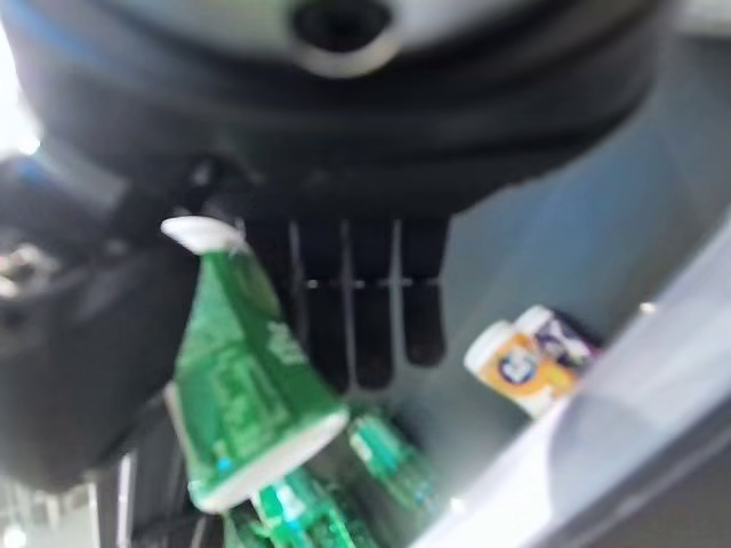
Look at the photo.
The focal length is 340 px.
> Tell me if the surface at (591, 422) is farther away than the surface at (712, 288).
a: No b: Yes
b
> Along the viewing direction, how far away is the surface at (239, 372)?
a: 22 cm b: 9 cm c: 14 cm
b
> Is the surface at (114, 208) less than 3 cm away from where the picture was taken?
a: No b: Yes
a
> Which is nearer to us in this shot, the surface at (286, 49) or the surface at (226, 456)?
a: the surface at (286, 49) b: the surface at (226, 456)
a
> From the camera, how far is the surface at (439, 196)?
a: 1 cm b: 3 cm c: 4 cm d: 7 cm
d
